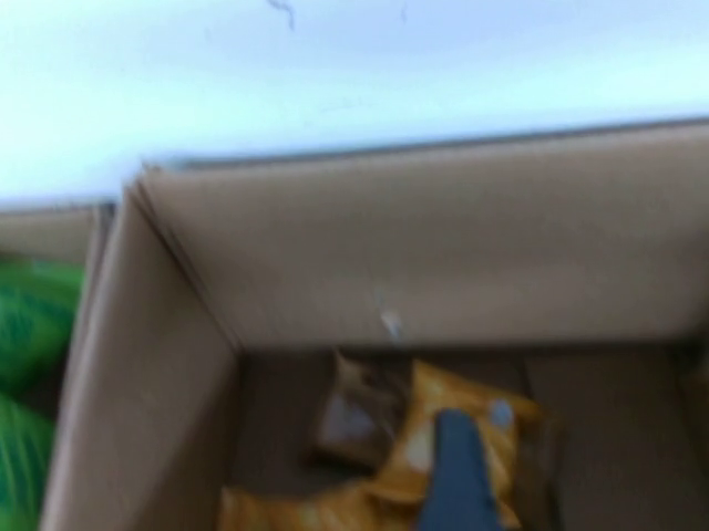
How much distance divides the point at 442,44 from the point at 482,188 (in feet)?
0.203

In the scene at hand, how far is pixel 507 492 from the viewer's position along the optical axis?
14.05 inches

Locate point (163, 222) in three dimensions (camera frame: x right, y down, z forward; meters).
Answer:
(-0.081, -0.025, 0.291)

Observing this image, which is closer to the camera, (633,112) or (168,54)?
(168,54)

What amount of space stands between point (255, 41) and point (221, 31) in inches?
0.48

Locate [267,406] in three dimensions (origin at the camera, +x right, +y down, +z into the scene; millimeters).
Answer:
(-51, 76, 406)

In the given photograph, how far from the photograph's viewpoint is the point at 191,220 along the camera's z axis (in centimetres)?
28.9

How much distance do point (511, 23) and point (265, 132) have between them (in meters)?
0.102

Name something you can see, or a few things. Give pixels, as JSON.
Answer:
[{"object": "yellow snack packet", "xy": [444, 402]}]

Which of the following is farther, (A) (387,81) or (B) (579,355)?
(B) (579,355)

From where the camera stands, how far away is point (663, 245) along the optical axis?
1.045ft

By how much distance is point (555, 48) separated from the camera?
9.95 inches

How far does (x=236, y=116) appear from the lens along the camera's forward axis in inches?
10.42

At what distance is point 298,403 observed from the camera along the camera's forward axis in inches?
15.92

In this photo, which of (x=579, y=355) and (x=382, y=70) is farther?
(x=579, y=355)

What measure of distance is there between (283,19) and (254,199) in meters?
0.075

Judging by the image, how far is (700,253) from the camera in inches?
12.81

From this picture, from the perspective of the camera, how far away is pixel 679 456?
37.8 cm
